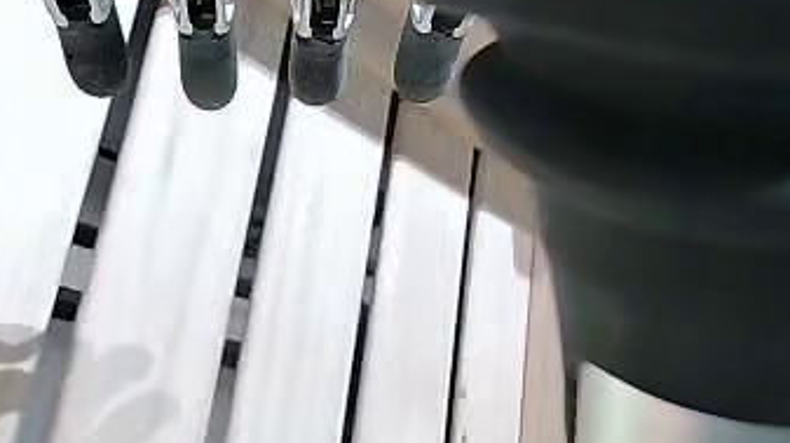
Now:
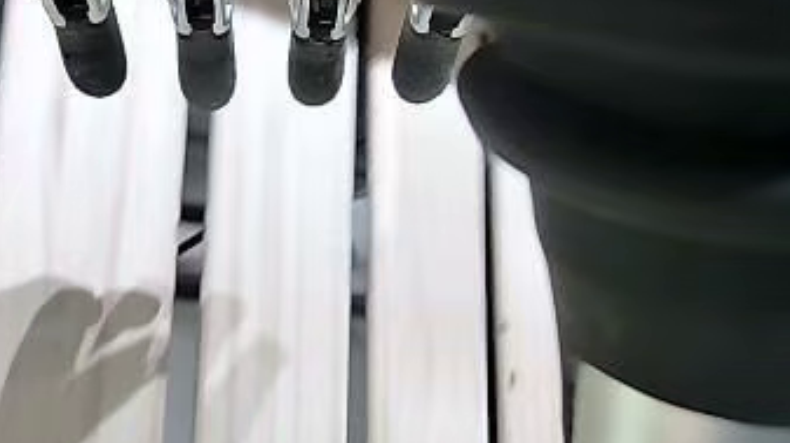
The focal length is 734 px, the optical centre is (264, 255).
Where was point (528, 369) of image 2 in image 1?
[480, 432]
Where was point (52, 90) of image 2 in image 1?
[167, 137]
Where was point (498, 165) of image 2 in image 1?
[477, 260]
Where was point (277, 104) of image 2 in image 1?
[324, 179]
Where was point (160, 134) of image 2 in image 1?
[237, 187]
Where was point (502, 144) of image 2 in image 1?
on the gripper
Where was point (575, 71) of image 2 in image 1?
on the gripper
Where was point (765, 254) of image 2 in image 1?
on the gripper
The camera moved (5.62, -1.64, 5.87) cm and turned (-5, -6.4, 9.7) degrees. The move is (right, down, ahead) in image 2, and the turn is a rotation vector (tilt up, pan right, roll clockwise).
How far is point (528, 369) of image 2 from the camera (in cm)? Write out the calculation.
In image 1: (480, 432)
Lens distortion: small
With the camera's turn undone = (480, 432) rotated by (5, 6.4, -9.7) degrees = (591, 325)
Disparity in x = 591 - 528 = 63 px
Pixels from centre = 591 - 264 = 327 px
Depth = (focal length × move right - pixels from centre × move ahead) / disparity = (734 × 5.62 - 327 × 5.87) / 63 = (4125.08 - 1919.49) / 63 = 2205.59 / 63 = 35.0 cm
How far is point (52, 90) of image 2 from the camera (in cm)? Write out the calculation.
In image 1: (167, 137)
Lens distortion: small
With the camera's turn undone = (167, 137) rotated by (5, 6.4, -9.7) degrees = (224, 83)
Disparity in x = 224 - 52 = 172 px
Pixels from centre = 224 - 264 = -40 px
Depth = (focal length × move right - pixels from centre × move ahead) / disparity = (734 × 5.62 - (-40) × 5.87) / 172 = (4125.08 - (-234.8)) / 172 = 4359.88 / 172 = 25.3 cm
